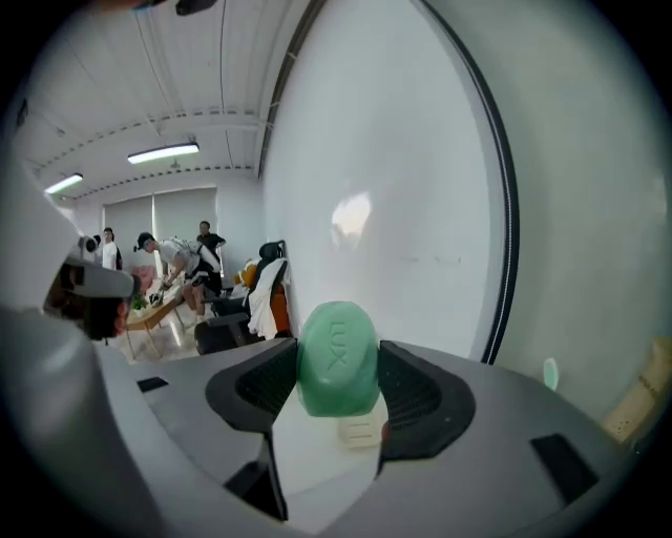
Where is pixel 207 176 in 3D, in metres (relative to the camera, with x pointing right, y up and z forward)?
(-3.019, 2.092, 2.786)

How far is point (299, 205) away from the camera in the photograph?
795mm

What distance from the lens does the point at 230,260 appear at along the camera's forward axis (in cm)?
319.6

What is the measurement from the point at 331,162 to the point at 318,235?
0.271m

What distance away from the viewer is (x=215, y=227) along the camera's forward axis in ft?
10.163

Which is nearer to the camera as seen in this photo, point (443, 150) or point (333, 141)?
point (443, 150)

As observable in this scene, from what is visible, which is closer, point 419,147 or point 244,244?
point 419,147

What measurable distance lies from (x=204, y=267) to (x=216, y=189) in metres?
2.403

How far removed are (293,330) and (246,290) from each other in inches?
49.64

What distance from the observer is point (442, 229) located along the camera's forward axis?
206 millimetres

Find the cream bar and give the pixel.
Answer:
[360, 433]

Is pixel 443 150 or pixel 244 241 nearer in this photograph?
pixel 443 150

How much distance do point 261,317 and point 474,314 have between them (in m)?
1.150

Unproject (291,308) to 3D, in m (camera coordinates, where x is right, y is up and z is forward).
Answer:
(-0.392, -0.359, 1.298)

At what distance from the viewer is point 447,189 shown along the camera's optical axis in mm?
187

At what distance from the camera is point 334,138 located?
42.4 cm

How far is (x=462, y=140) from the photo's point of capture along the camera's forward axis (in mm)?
148

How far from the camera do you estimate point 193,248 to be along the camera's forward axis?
1593 mm
